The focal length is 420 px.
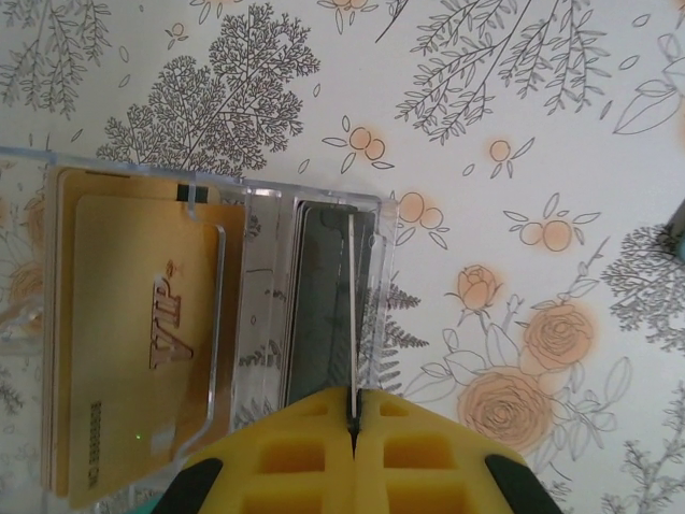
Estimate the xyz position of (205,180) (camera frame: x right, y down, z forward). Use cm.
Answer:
(-6.4, -3.6, 19.6)

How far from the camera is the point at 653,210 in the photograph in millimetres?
165

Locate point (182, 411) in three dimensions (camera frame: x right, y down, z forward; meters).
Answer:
(-0.053, 0.051, 0.137)

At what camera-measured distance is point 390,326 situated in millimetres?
188

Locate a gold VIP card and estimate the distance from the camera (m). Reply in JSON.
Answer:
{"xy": [138, 343], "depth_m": 0.120}

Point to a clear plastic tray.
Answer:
(245, 214)

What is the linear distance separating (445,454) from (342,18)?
0.574ft

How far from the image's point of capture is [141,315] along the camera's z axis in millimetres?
120

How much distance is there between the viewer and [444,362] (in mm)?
186

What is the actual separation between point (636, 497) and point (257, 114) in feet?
0.77

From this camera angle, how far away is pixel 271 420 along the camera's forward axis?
76 millimetres

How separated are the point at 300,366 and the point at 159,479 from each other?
0.06 metres

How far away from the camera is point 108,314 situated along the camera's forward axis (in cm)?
11.1

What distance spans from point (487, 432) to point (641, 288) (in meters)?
0.09

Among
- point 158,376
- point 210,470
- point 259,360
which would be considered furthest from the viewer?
point 259,360

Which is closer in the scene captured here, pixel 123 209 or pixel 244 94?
pixel 123 209

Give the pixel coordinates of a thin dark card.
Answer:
(351, 311)

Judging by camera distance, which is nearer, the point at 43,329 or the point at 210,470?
the point at 210,470

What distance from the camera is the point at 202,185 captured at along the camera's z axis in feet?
0.44

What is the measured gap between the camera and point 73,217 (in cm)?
10.1
